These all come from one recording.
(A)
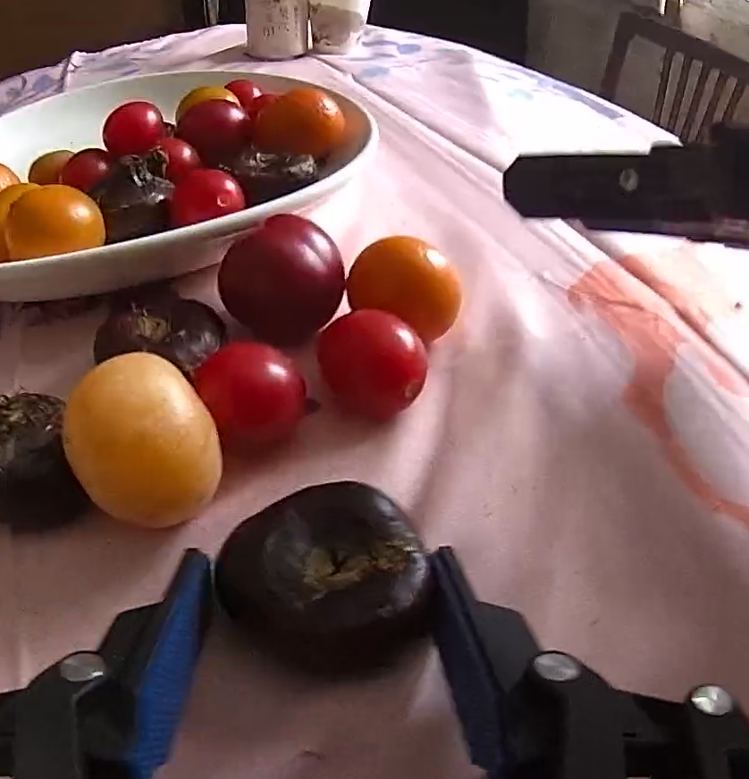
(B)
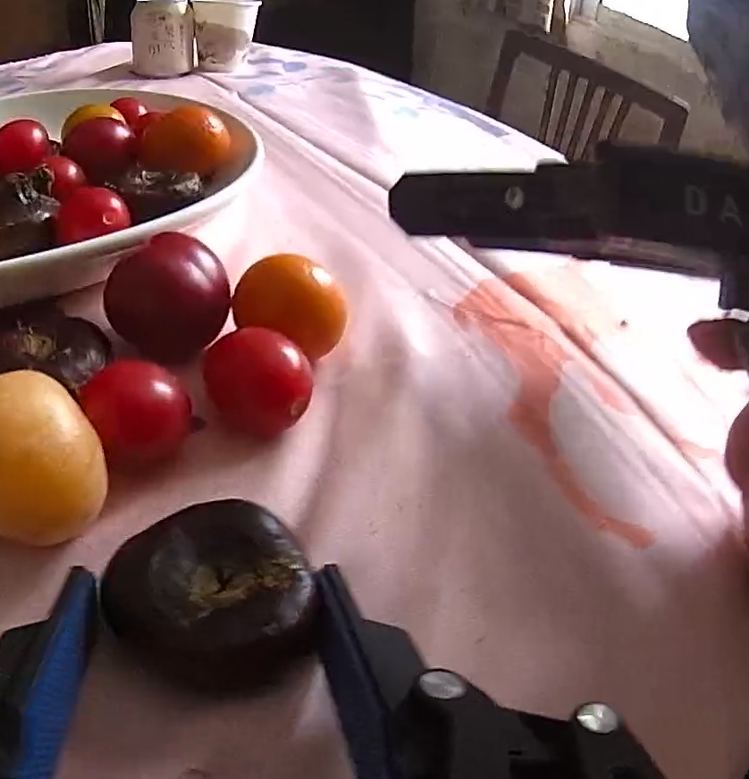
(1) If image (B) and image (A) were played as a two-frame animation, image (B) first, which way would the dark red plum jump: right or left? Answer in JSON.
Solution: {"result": "right"}
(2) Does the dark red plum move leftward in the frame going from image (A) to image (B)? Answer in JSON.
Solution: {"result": "yes"}
